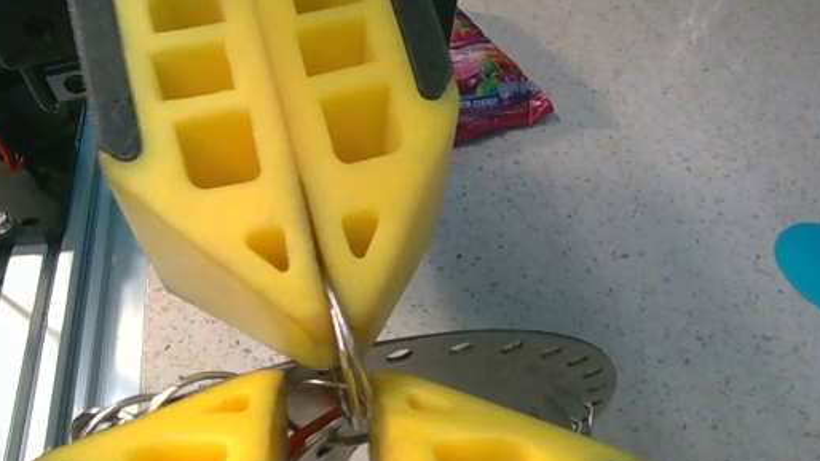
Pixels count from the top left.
### To bring the snack packet at pixel [492, 86] to the red key at pixel [313, 428], should the robot move it toward the left or the right side of the image?
left

### is the snack packet at pixel [492, 86] farther from the camera than the red key at pixel [313, 428] or closer? one word please
farther

### Which way in the image, up or down, should the robot move the red key at pixel [313, 428] to put it at the snack packet at pixel [492, 86]?
up

